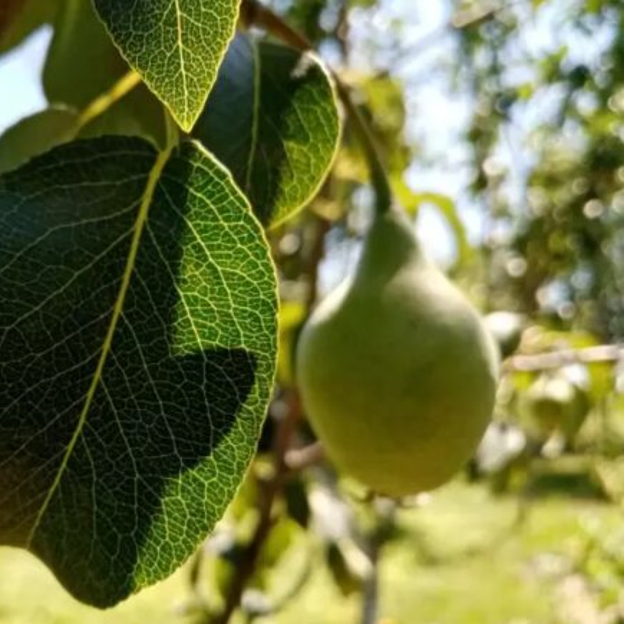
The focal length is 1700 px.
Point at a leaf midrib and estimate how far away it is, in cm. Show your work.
Location: (111, 329)
Endpoints: (30, 544), (171, 148)
Apparent span = sqrt((171 - 30)^2 + (544 - 148)^2) = 420 px
Actual span: about 6.9 cm
Depth = focal length * actual span / apparent span = 1700 * 6.9 / 420 = 27.9 cm
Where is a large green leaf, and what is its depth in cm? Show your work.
Location: (101, 360)
Endpoints: (58, 575), (144, 141)
Apparent span = sqrt((144 - 58)^2 + (575 - 141)^2) = 442 px
Actual span: about 7.0 cm
Depth = focal length * actual span / apparent span = 1700 * 7.0 / 442 = 26.9 cm
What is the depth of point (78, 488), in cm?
27.3
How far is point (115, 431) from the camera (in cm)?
26.9
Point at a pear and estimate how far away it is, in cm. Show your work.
Location: (398, 367)
Endpoints: (386, 213), (406, 494)
Apparent span = sqrt((406 - 386)^2 + (494 - 213)^2) = 282 px
Actual span: about 5.7 cm
Depth = focal length * actual span / apparent span = 1700 * 5.7 / 282 = 34.4 cm
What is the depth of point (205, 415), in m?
0.266
